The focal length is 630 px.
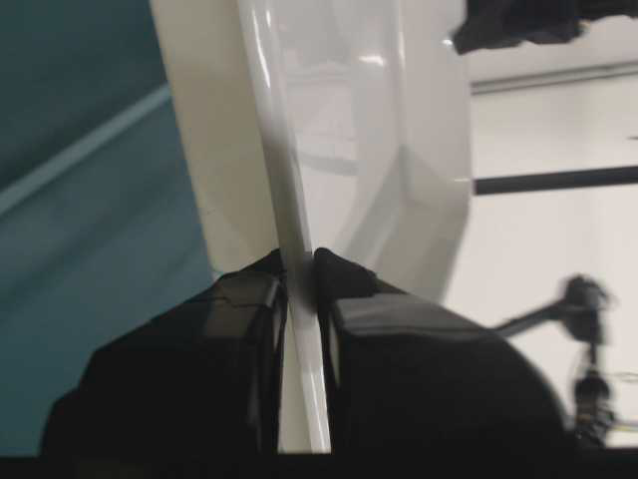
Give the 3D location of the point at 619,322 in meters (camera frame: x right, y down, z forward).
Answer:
(0.789, 0.220, 1.596)

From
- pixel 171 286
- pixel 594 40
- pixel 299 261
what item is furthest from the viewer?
pixel 594 40

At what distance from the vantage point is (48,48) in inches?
18.55

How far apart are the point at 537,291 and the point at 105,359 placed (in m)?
1.67

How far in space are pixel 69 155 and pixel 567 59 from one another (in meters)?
1.24

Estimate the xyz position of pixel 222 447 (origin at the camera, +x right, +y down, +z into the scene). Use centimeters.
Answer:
(-1.0, 2.5, 7.4)

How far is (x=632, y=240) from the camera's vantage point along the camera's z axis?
151.2cm

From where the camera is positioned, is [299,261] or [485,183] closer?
[299,261]

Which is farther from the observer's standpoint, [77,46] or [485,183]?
[485,183]

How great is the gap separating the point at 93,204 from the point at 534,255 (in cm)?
132.6

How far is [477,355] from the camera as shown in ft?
0.29

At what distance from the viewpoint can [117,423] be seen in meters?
0.08

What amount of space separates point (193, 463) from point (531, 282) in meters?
1.66

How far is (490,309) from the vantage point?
5.537 ft

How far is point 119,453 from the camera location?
0.234 ft

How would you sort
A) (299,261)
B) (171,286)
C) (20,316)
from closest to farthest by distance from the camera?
(299,261), (20,316), (171,286)

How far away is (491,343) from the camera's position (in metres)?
0.09

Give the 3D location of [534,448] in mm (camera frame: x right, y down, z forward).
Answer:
(25, 23, 69)

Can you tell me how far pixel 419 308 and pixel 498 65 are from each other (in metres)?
1.43

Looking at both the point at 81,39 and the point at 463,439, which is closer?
the point at 463,439

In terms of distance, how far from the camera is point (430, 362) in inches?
3.54

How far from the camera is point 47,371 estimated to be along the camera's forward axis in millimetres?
449
